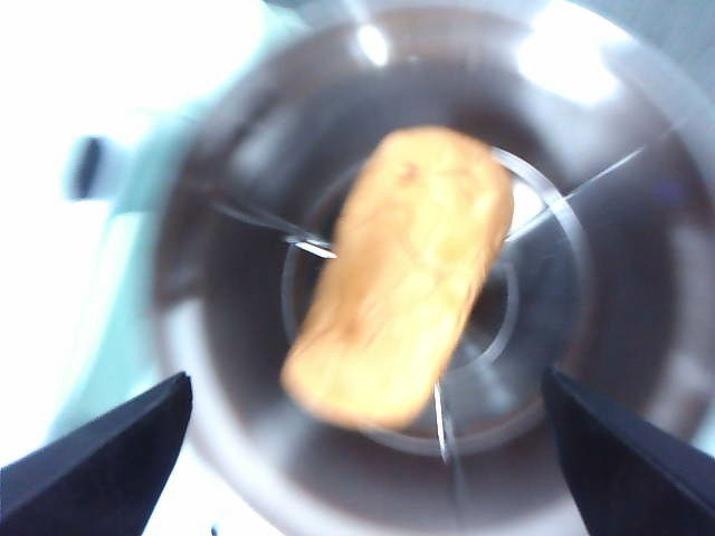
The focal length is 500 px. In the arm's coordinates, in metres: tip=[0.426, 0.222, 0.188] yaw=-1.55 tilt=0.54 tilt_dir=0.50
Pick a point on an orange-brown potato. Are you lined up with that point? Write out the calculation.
Orange-brown potato: pixel (397, 323)
Where the gripper would land: (379, 382)
Gap right in the picture ≈ 0.004 m
Gap up in the picture ≈ 0.016 m
Picture right, in the arm's axes = (cos(yaw), sin(yaw)) = (cos(-1.55), sin(-1.55)) = (0.021, -1.000)
Picture up, in the arm's axes = (-sin(yaw), cos(yaw)) = (1.000, 0.021)
Move = gap right × picture right + gap up × picture up = 0.004 × (0.021, -1.000) + 0.016 × (1.000, 0.021) = (0.016, -0.004) m
Target = tip + move = (0.426, 0.222) + (0.016, -0.004) = (0.442, 0.218) m
Distance to move = √(0.016² + (-0.004)²) = 0.016 m
Lined up (within 0.02 m)? 0.016 < 0.02, so yes
